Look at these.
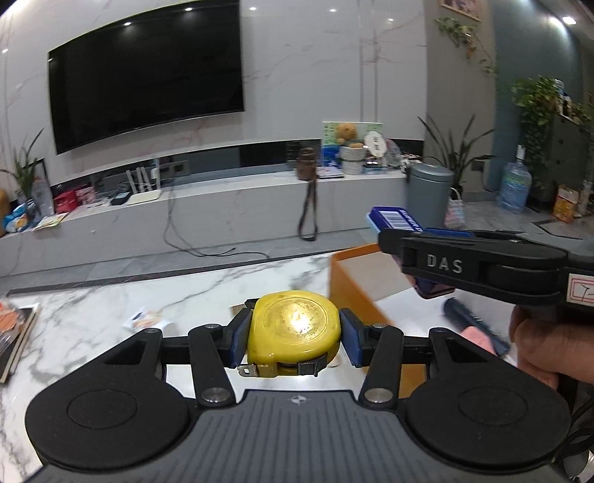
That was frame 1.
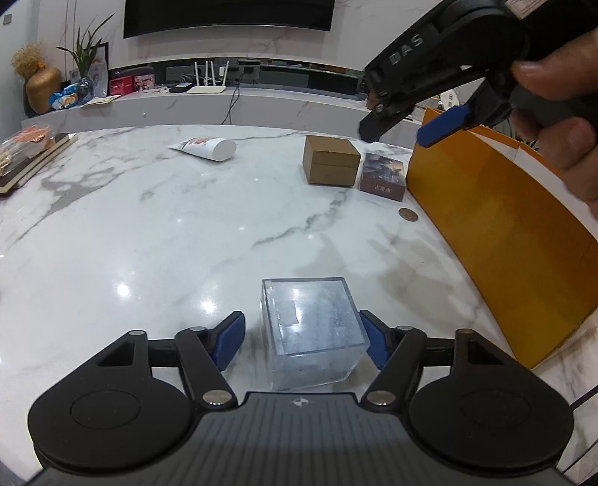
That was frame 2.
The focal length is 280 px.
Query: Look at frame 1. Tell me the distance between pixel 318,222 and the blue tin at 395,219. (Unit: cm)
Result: 131.4 cm
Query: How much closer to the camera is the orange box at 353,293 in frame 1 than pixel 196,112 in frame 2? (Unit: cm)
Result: 92.6 cm
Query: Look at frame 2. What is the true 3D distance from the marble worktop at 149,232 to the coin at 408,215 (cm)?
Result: 27.4 cm
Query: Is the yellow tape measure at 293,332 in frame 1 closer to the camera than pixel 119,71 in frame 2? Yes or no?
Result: yes
